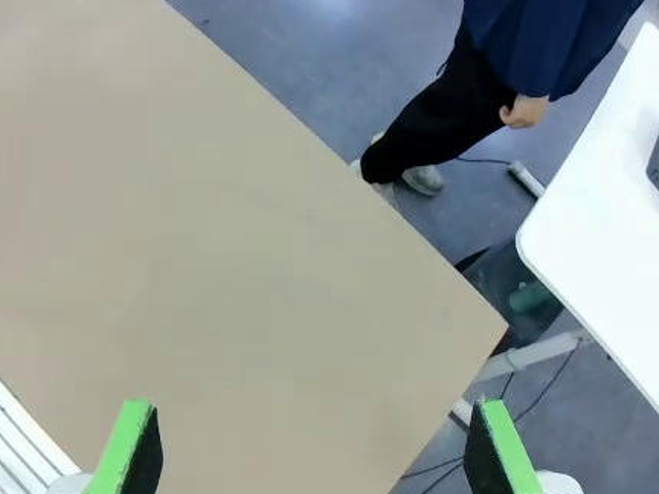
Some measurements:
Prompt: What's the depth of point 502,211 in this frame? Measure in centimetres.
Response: About 216.1 cm.

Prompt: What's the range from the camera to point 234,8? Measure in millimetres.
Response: About 2139 mm.

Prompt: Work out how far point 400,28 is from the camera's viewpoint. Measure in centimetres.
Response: About 238.7 cm.

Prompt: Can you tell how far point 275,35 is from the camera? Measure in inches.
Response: About 84.4 in.

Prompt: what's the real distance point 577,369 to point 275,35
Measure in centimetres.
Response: About 179.3 cm.

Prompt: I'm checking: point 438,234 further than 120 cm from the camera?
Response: Yes.

